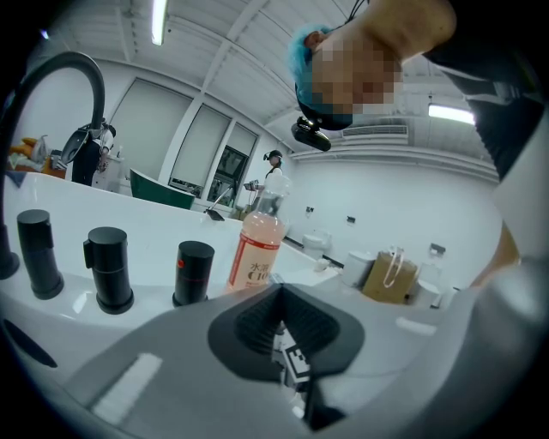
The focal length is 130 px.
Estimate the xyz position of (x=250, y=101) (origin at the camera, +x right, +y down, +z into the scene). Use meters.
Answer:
(-0.570, -2.521, 2.183)

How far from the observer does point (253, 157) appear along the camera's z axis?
3068 mm

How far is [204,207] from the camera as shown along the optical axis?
2.701 metres

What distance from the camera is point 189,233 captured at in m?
0.632

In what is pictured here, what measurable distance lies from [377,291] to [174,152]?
4.115 metres

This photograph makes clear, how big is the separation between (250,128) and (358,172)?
9.062 ft

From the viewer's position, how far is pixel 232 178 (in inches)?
120.81

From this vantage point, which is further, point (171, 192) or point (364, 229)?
point (364, 229)

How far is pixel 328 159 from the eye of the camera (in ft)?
10.116

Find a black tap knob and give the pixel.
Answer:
[194, 273]

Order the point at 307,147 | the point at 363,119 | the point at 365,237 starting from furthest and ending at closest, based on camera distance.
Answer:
the point at 307,147
the point at 365,237
the point at 363,119

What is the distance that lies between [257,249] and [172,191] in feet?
7.545

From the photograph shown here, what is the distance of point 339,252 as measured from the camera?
251.7 cm

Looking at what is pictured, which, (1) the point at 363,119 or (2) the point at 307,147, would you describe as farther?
(2) the point at 307,147

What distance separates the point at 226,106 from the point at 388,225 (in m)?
4.198

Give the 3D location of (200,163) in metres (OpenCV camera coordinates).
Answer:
(-1.697, -1.234, 2.505)

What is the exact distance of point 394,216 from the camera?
1886 millimetres

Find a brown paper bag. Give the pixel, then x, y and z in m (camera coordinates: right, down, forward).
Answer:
(390, 276), at (1.415, 0.720, 1.211)

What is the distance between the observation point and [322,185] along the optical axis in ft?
10.182

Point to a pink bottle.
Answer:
(255,250)
